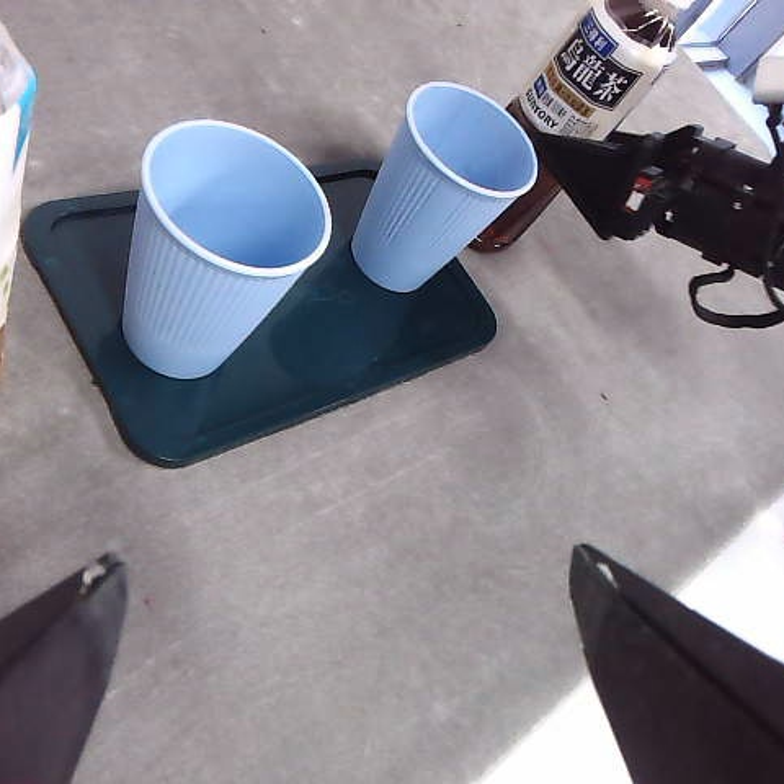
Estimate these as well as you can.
Prompt: In this image, how far are the gripper's fingertips from the tray located at (343,338)? Tell me briefly.
Response: The distance from the fingertips to the tray located at (343,338) is 33.1 centimeters.

